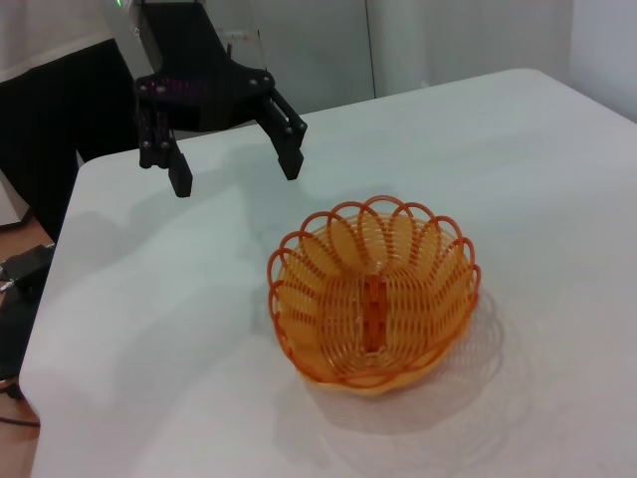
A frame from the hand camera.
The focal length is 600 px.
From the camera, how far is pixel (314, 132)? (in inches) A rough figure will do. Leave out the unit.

29

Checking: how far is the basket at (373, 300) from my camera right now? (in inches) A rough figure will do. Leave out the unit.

17

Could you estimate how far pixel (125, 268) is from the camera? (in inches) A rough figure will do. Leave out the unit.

21

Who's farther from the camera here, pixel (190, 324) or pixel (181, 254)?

pixel (181, 254)

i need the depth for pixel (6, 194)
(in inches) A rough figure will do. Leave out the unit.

86

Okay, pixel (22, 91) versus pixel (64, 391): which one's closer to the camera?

pixel (64, 391)

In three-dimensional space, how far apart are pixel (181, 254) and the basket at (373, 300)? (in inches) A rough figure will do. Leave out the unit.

8

